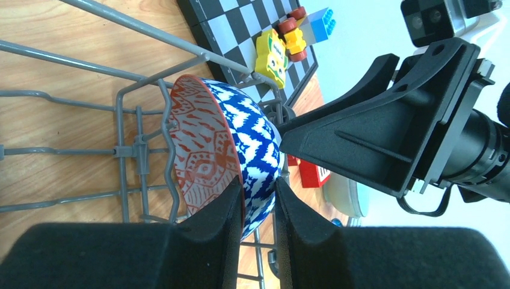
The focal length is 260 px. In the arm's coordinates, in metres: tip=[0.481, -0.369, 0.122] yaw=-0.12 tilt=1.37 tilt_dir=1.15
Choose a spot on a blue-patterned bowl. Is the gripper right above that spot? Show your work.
Blue-patterned bowl: pixel (211, 162)
Where the gripper would land: (152, 192)
Error right in the image ≈ 0.009 m
Error up in the image ≈ 0.018 m
Image right, in the arm's axes = (cos(yaw), sin(yaw)) = (cos(-0.12), sin(-0.12)) = (0.993, -0.120)
Image up, in the arm's axes = (-sin(yaw), cos(yaw)) = (0.120, 0.993)
Move = error right × image right + error up × image up = 0.009 × (0.993, -0.120) + 0.018 × (0.120, 0.993) = (0.011, 0.017) m
New position = tip + move = (0.481, -0.369) + (0.011, 0.017) = (0.492, -0.352) m
Distance to move = √(0.011² + 0.017²) = 0.02025 m
Lined up (within 0.02 m)? 0.02025 ≥ 0.02, so no
